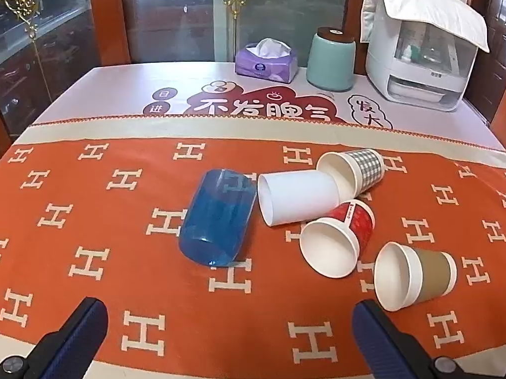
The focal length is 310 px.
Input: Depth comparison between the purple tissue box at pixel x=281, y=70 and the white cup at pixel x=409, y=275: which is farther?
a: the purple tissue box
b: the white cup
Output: a
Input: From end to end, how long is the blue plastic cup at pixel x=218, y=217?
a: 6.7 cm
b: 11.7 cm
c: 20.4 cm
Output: b
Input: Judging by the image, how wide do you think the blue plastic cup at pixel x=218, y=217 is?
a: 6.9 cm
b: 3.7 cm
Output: a
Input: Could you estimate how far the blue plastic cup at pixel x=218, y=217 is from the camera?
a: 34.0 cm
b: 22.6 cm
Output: a
